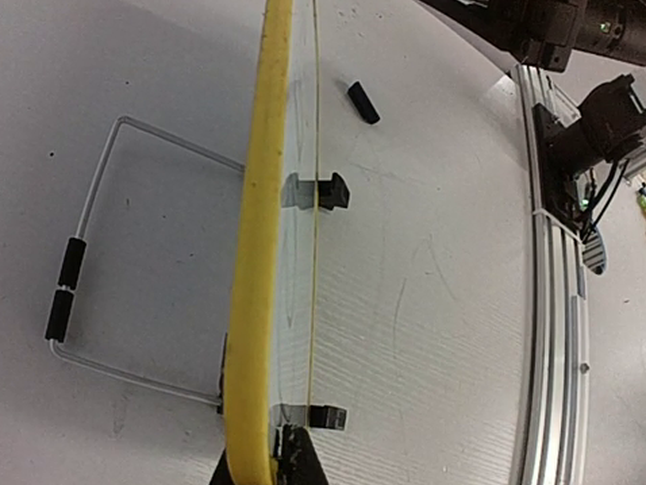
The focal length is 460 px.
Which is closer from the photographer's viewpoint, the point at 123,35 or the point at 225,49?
the point at 123,35

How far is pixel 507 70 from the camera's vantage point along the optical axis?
66.4 cm

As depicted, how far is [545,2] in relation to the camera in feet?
0.745

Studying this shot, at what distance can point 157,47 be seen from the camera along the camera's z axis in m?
0.319

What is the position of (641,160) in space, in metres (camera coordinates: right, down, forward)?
(0.584, -0.136, 0.695)

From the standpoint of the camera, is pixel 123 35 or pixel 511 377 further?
pixel 511 377

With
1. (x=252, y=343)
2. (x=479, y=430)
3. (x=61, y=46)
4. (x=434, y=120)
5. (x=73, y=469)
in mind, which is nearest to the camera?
(x=252, y=343)

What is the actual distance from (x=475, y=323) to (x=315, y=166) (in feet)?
0.627

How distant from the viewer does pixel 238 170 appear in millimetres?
315

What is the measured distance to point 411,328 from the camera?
34.3 cm

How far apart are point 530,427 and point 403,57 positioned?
407mm

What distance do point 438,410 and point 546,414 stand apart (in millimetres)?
135

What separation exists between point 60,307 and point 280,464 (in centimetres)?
18.8

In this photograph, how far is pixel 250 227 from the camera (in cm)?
6.7

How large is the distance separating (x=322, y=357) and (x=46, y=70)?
27.3 centimetres

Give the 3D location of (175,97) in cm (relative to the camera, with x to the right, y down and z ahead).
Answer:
(-10.6, -10.5, 31.0)

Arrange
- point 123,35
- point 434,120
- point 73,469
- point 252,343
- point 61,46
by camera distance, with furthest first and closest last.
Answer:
1. point 434,120
2. point 123,35
3. point 61,46
4. point 73,469
5. point 252,343

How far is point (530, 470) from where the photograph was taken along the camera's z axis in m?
0.343

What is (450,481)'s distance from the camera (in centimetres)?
30.8

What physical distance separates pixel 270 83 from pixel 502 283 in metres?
0.395

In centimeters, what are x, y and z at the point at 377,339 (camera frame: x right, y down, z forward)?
(3.9, 6.9, 32.3)

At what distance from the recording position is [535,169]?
53.6cm

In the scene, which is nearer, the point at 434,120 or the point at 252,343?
the point at 252,343
